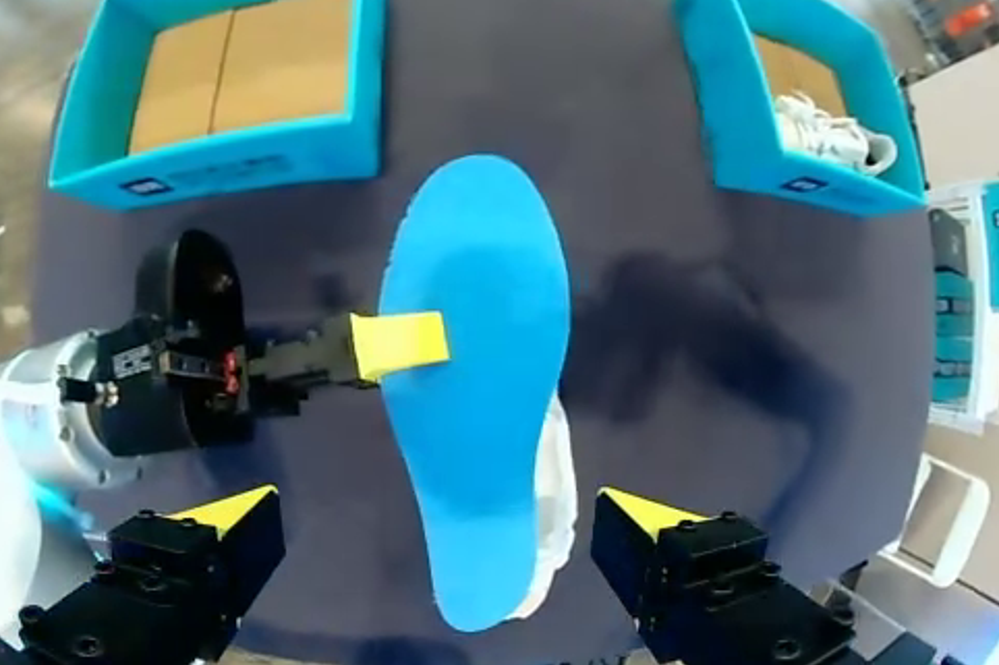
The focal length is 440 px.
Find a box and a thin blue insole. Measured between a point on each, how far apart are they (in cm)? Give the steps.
Box: pixel (716, 34), depth ≈ 34.8 cm
Thin blue insole: pixel (477, 251), depth ≈ 19.9 cm
Gap in the image plane ≈ 45.0 cm
Depth gap = 34.8 - 19.9 = 14.9 cm
Distance = √(gap in the image plane² + depth gap²) = √(45.0² + 14.9²) = 47.4 cm
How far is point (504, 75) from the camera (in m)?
0.443
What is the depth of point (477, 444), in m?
0.196
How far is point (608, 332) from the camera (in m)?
0.455
